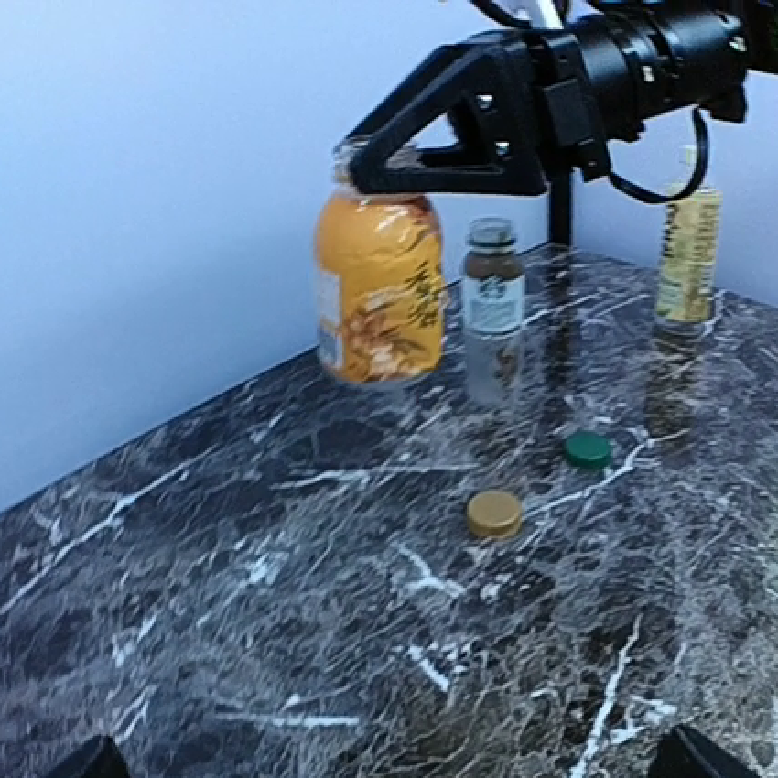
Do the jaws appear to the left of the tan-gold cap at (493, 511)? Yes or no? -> Yes
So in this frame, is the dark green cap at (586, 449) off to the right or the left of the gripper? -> Right
